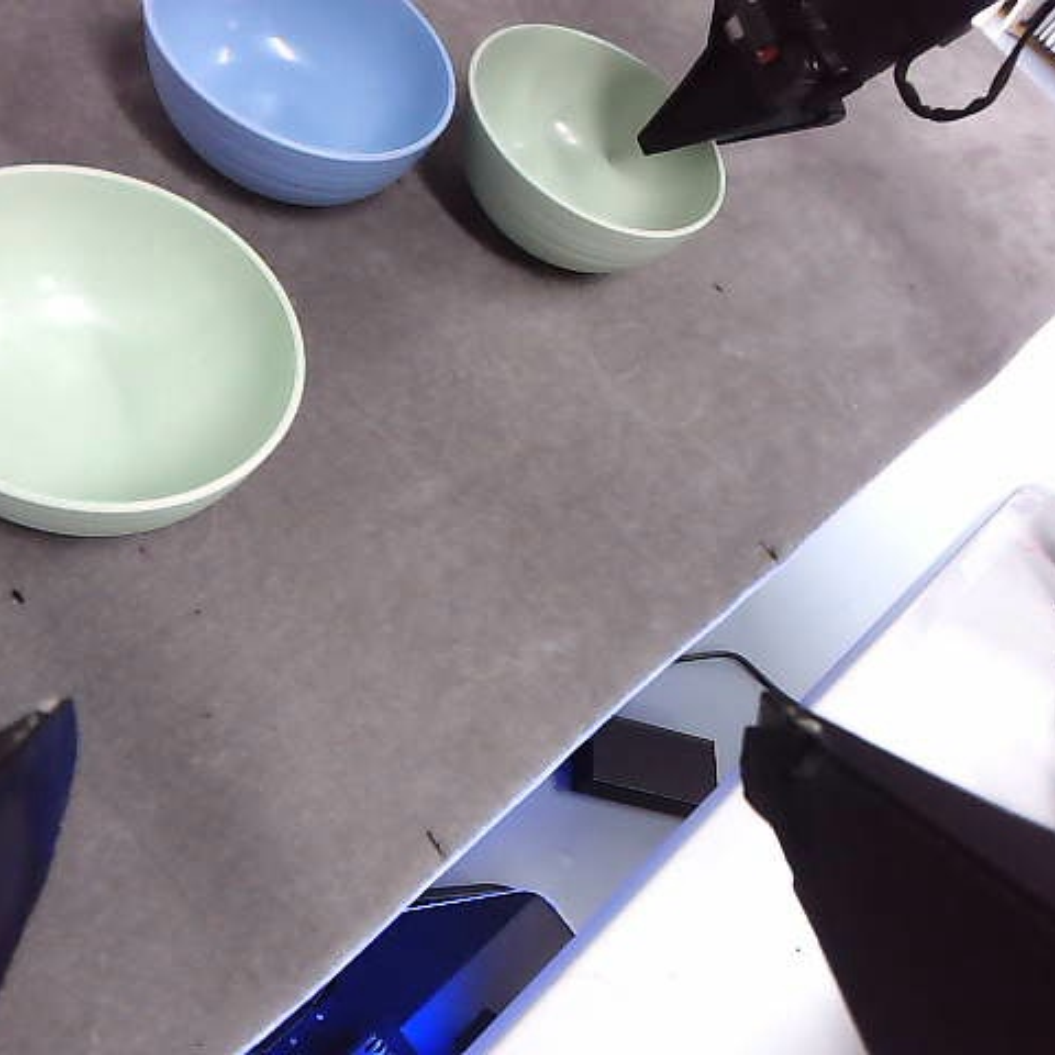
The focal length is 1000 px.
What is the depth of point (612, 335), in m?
0.495
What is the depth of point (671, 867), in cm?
37.2
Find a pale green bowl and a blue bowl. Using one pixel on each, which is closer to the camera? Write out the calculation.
Pale green bowl: pixel (80, 350), depth ≈ 37.0 cm
Blue bowl: pixel (308, 100), depth ≈ 48.9 cm
Comparison: 37.0 < 48.9
Answer: pale green bowl
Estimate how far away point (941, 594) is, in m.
0.493
